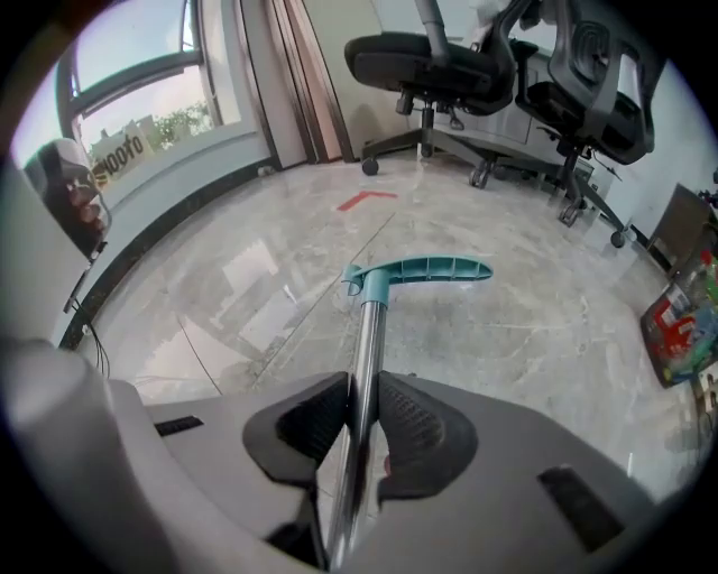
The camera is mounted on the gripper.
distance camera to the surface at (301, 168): 84cm.
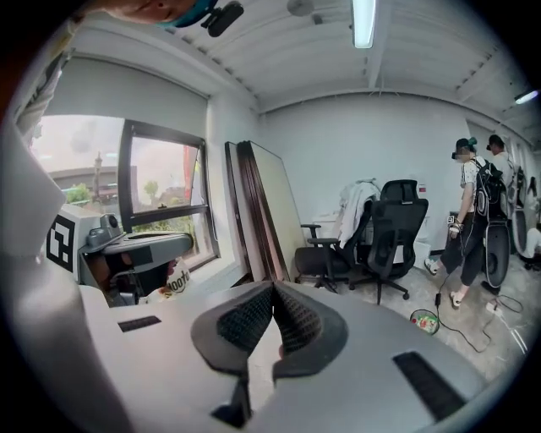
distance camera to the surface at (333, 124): 175cm.
